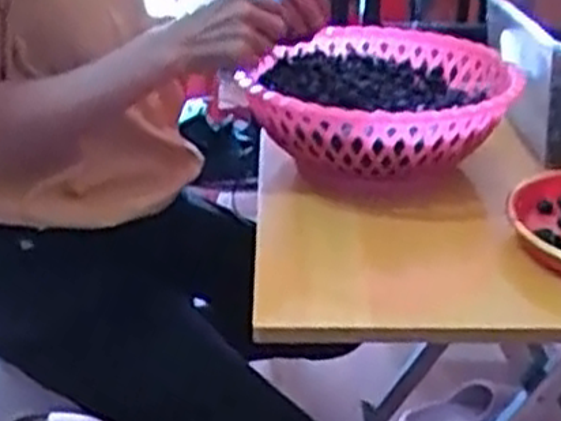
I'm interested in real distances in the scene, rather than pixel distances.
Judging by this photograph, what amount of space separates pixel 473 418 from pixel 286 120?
0.683m

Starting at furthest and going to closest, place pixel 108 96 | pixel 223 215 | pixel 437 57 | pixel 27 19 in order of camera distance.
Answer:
pixel 223 215 > pixel 437 57 > pixel 108 96 > pixel 27 19

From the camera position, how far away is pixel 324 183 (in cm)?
96.6

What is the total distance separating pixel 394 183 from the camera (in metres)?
0.952

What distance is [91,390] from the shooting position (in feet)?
3.398

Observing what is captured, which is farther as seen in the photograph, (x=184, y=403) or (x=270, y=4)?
(x=184, y=403)

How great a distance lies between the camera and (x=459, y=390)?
1.433 meters

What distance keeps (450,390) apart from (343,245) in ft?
1.866

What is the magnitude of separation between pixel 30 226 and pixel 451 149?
420 millimetres

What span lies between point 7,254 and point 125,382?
0.188 metres

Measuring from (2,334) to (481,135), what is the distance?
1.824ft

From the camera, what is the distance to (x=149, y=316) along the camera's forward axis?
1.037 meters

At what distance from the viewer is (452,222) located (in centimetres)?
92.1

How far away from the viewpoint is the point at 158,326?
3.423 feet

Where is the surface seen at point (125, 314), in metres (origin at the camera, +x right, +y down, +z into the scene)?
(-0.166, 0.112, 1.034)

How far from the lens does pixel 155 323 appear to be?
1042mm

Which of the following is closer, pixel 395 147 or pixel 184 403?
pixel 395 147

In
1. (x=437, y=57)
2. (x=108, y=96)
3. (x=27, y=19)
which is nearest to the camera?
(x=27, y=19)

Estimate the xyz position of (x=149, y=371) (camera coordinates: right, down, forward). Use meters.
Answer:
(-0.143, 0.176, 1.046)

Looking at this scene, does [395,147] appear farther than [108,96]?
No

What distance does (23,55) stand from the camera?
2.986 ft

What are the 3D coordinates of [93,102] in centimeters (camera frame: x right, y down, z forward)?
(-19.3, -11.1, 100.3)

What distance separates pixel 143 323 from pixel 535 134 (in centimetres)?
47.7
